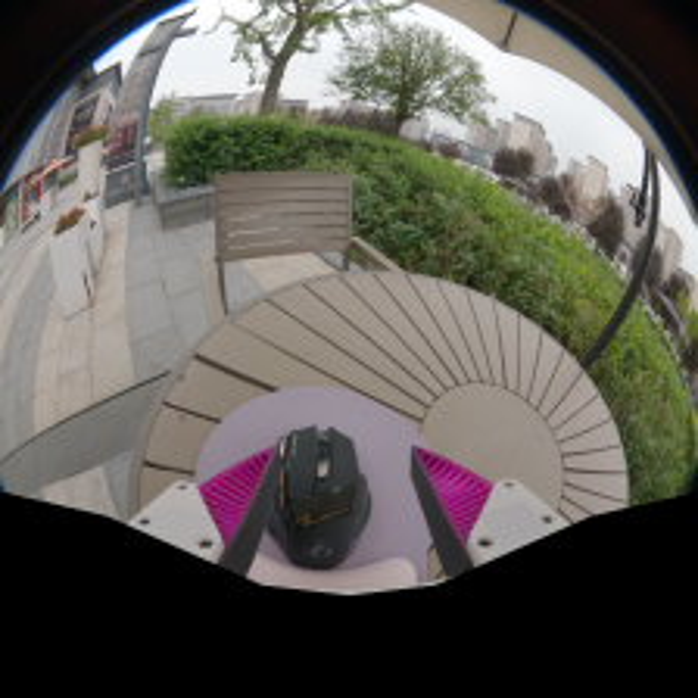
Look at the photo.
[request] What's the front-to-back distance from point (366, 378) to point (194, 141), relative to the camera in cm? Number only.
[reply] 151.1
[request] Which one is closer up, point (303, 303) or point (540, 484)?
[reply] point (540, 484)
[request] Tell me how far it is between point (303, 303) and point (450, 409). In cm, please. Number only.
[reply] 25.8
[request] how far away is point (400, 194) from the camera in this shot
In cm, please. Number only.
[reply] 216.3
